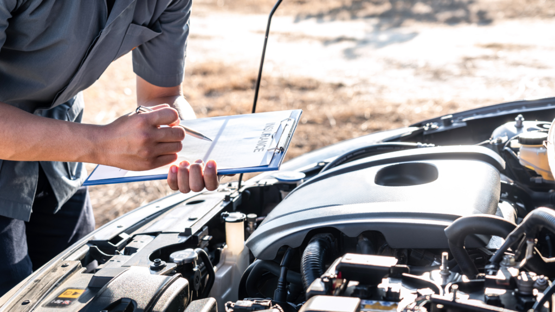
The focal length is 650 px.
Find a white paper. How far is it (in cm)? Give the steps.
Position in the image: (224, 145)
Opposite edges: (89, 177), (290, 115)
Size in pixels = sqrt((290 - 89)**2 + (177 - 115)**2) = 210 px
Real size ~ 32.0 cm
Distance from the camera = focal length * real size / size in pixels = 650 * 32.0 / 210 = 99.0 cm
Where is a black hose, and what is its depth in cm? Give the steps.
Position in the image: (369, 152)
Opposite edges: (320, 172), (432, 145)
Size in pixels = sqrt((432 - 320)**2 + (172 - 145)**2) = 115 px
Real size ~ 21.9 cm
Distance from the camera = focal length * real size / size in pixels = 650 * 21.9 / 115 = 123.8 cm
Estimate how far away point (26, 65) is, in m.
1.031
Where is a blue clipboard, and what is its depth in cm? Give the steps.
Position in the image: (272, 164)
Opposite edges: (83, 184), (289, 142)
Size in pixels = sqrt((289 - 83)**2 + (184 - 142)**2) = 210 px
Real size ~ 30.3 cm
Distance from the camera = focal length * real size / size in pixels = 650 * 30.3 / 210 = 93.8 cm
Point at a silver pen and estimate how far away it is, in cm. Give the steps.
Position in the image: (186, 128)
Opposite edges: (137, 107), (211, 141)
Size in pixels = sqrt((211 - 137)**2 + (141 - 107)**2) = 81 px
Real size ~ 12.7 cm
Distance from the camera = focal length * real size / size in pixels = 650 * 12.7 / 81 = 101.9 cm
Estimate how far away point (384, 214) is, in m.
0.885
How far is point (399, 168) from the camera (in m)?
1.042
